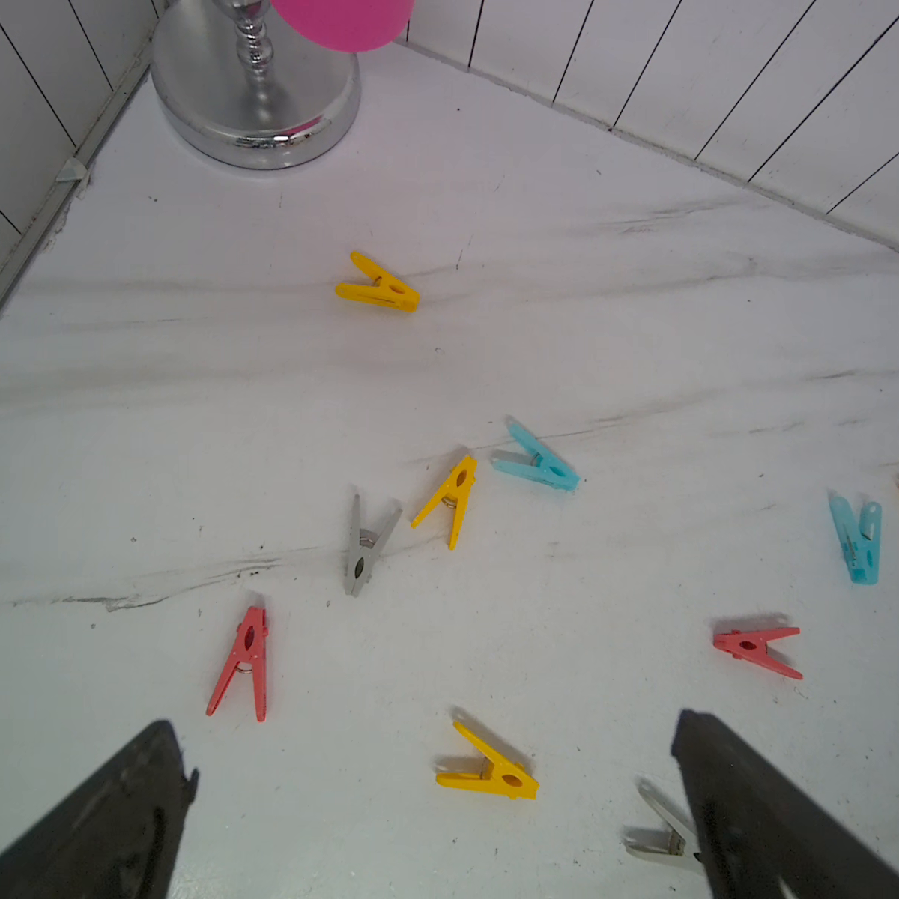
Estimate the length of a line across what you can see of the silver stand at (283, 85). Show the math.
Real size ≈ 14.6 cm
Edges: (153, 85), (361, 85)
Apparent size = 361 − 153 = 208 px
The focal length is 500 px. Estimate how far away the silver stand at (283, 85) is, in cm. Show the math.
Depth = focal length × real size ÷ apparent size = 500 × 14.6 ÷ 208 = 35.1 cm
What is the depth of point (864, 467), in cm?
37.3
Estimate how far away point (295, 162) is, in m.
0.368
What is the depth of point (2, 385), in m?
0.304
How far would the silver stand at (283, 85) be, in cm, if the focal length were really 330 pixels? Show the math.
Depth = focal length × real size ÷ apparent size = 330 × 14.6 ÷ 208 = 23.2 cm
